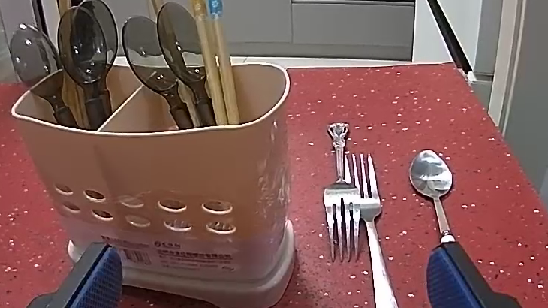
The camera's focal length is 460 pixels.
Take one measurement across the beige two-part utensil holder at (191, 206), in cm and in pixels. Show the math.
Real size ≈ 12.1 cm
Edge pixels: (151, 92), (154, 289)
Size in the image = √((154 − 151)² + (289 − 92)²) = 197 px
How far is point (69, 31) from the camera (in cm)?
27.4
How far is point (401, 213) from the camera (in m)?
0.34
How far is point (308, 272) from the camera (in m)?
0.29
